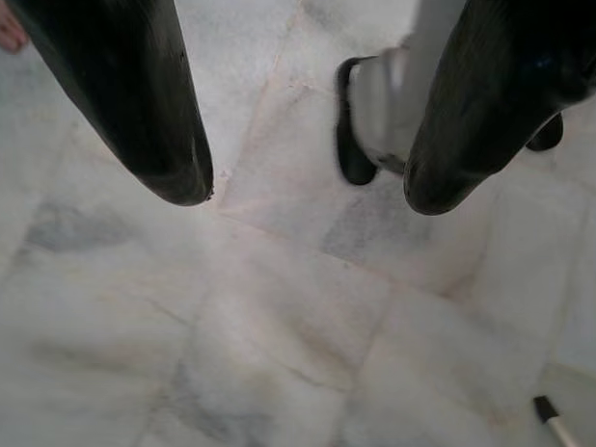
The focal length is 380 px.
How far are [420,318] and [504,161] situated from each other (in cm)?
57.7

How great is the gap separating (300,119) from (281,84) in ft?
0.210

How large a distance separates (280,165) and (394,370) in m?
0.372

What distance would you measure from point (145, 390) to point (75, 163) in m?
0.381

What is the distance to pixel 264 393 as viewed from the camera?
60.9 cm

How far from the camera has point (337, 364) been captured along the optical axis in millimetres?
609

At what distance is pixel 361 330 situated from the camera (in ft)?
1.998

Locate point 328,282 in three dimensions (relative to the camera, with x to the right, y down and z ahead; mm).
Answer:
(48, 94, 612)

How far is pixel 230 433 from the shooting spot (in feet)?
1.991

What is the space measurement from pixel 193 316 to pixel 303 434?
0.842 feet

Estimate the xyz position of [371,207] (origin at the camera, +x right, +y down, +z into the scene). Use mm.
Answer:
(117, -25, 612)

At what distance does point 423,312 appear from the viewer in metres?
0.607

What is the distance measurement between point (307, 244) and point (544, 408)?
0.448 m

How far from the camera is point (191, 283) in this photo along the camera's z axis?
61.5 centimetres

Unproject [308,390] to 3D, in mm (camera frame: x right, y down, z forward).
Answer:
(16, 266, 608)

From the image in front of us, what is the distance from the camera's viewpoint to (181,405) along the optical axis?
61.0 centimetres

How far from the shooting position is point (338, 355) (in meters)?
0.609

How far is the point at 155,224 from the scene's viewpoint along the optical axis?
618 mm
